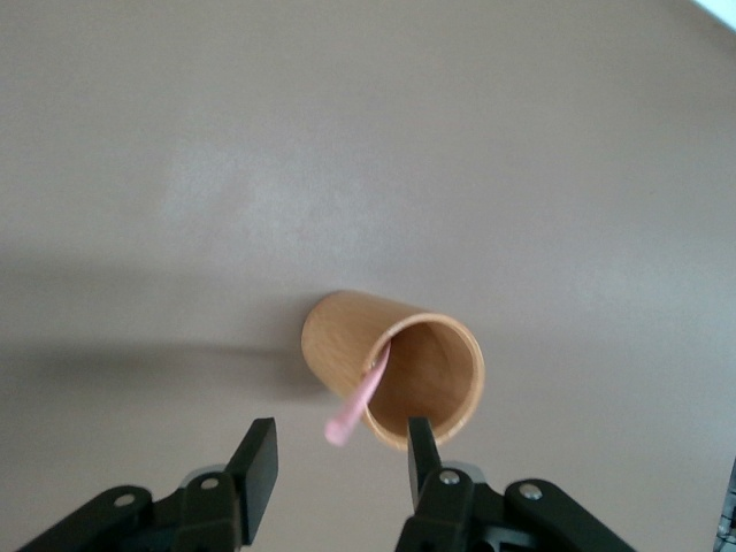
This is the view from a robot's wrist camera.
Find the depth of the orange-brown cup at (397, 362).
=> ~34.3 cm
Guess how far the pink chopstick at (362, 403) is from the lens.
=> ~22.9 cm
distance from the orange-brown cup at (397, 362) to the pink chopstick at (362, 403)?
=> ~11.8 cm
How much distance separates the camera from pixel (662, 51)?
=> ~46.2 cm
